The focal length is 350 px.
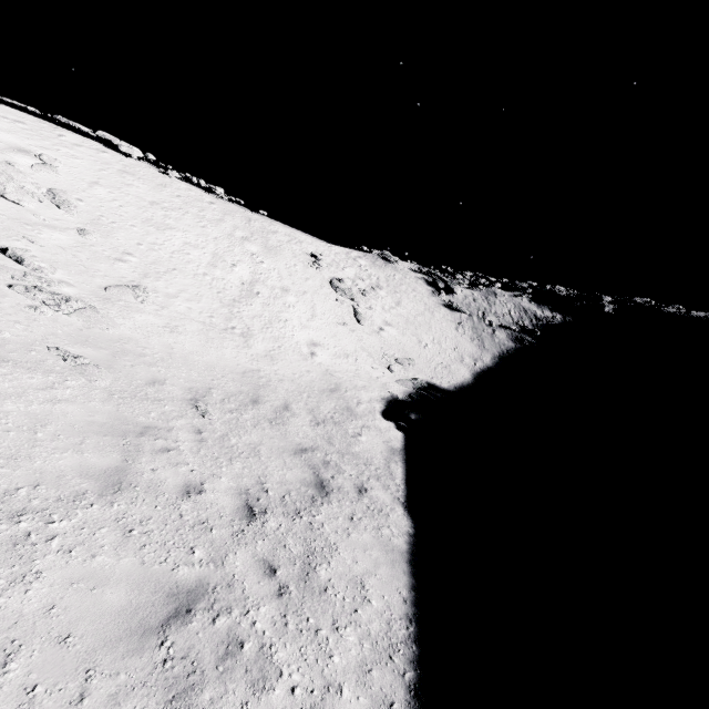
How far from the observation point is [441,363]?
987 inches

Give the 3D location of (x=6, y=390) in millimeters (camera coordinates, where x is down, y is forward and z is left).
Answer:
(662, 6520, 6407)

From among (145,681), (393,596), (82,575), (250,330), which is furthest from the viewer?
(250,330)

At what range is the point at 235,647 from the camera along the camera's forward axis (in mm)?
3836

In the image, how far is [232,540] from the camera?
5.52m

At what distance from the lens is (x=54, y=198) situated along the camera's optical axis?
15.4 meters

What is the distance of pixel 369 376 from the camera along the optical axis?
19125 mm

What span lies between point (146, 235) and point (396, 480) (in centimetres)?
1742

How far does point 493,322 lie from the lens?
33531 mm

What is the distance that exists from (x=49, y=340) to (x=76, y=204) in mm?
11487

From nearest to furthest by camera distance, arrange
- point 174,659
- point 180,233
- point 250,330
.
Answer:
point 174,659 < point 250,330 < point 180,233

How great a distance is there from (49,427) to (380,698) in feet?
21.4

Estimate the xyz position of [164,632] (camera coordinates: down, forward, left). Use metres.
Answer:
(2.90, 3.71, 1.99)

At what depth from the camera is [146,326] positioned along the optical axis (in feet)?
39.8

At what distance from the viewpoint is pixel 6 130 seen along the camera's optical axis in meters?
17.7

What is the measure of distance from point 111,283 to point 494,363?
81.5 feet

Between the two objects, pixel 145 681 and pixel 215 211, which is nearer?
pixel 145 681

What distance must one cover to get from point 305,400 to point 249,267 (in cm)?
1314

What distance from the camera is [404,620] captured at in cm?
512

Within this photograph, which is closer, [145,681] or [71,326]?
[145,681]

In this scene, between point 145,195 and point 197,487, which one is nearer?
point 197,487

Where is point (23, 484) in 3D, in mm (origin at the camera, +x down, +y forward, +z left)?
(1764, 4805, 4482)

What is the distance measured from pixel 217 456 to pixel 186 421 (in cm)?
156
